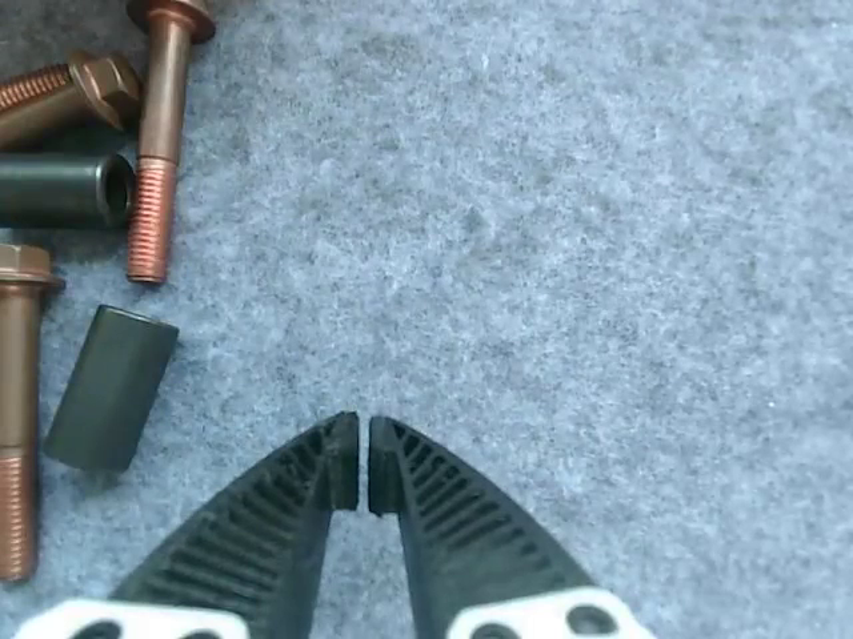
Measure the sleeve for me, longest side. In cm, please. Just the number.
3.6
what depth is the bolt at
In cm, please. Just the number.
14.5
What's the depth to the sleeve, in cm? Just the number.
13.8
